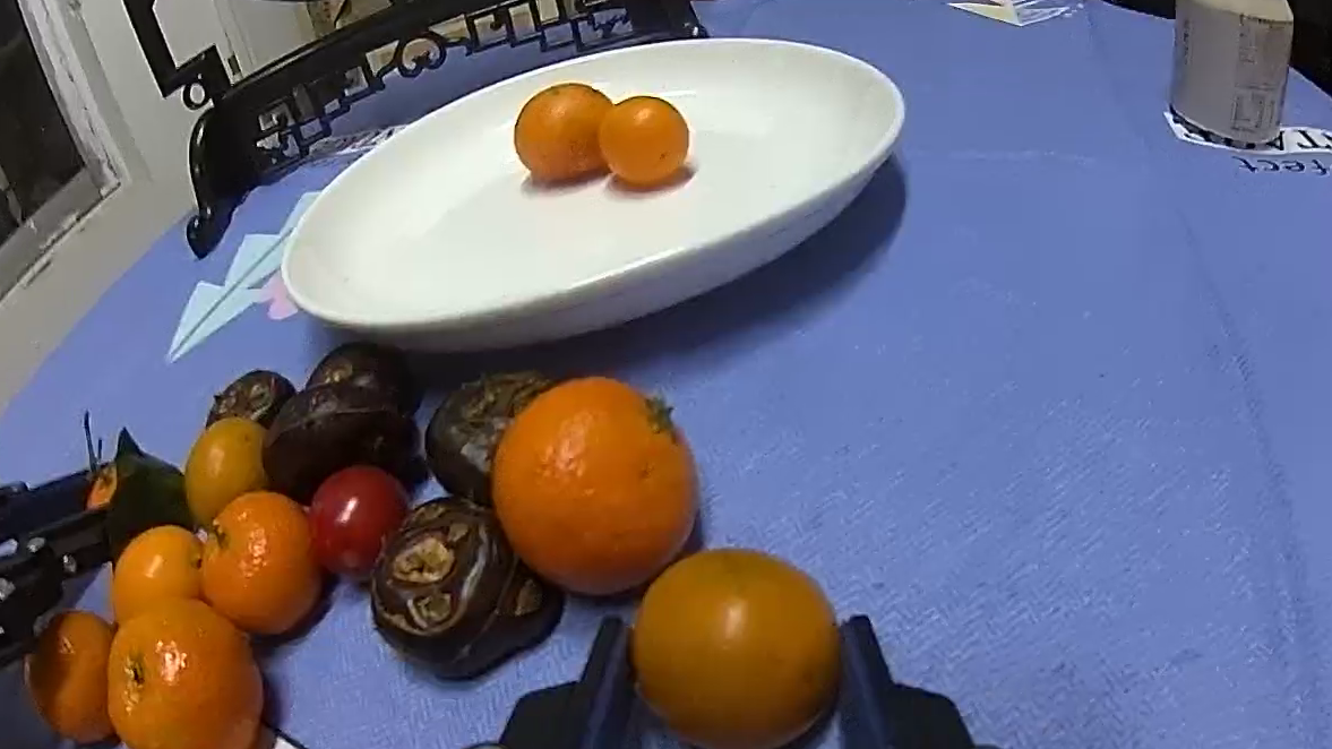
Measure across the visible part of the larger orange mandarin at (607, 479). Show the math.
True span ≈ 4.1 cm
Edge pixels: (506, 532), (683, 440)
Span in pixels = √((683 - 506)² + (532 - 440)²) = 199 px
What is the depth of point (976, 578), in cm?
13.9
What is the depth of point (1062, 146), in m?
0.26
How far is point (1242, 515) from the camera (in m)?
0.13
